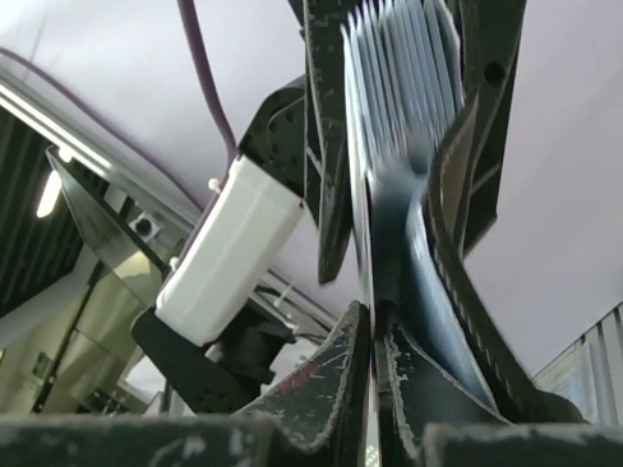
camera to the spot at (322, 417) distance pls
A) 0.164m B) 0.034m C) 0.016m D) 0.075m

D) 0.075m

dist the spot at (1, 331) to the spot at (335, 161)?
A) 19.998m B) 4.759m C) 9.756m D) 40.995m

B) 4.759m

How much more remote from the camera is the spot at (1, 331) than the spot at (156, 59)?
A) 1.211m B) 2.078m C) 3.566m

C) 3.566m

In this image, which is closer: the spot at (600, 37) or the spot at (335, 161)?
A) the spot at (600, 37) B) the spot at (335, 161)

B) the spot at (335, 161)

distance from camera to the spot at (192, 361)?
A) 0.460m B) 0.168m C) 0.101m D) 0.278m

A) 0.460m

